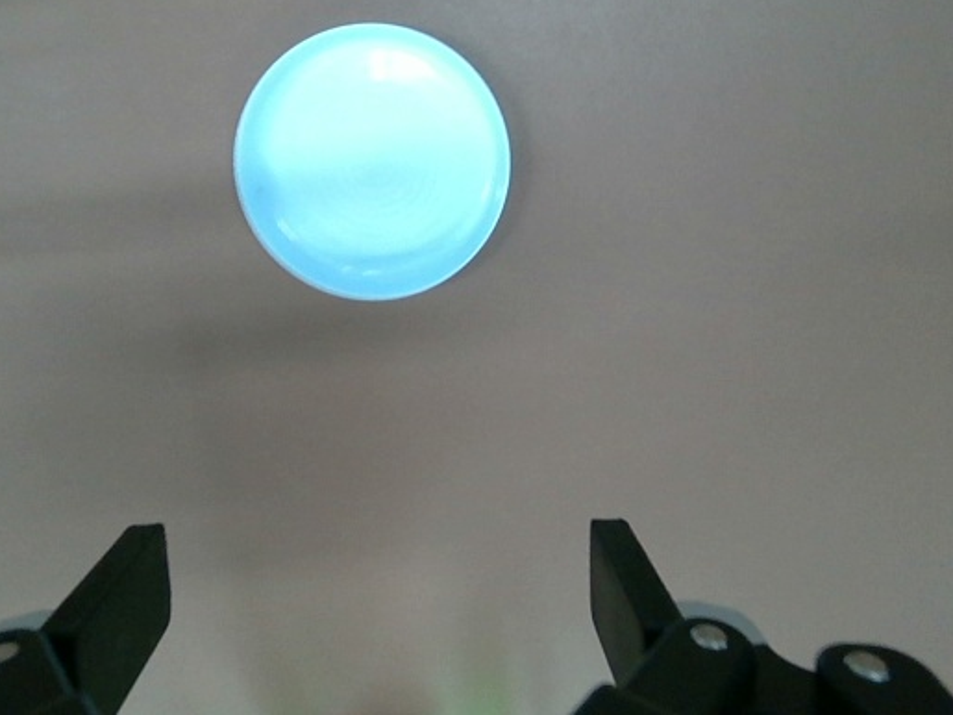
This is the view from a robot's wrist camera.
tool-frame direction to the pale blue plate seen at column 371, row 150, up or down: up
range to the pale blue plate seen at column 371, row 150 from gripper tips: 37 centimetres
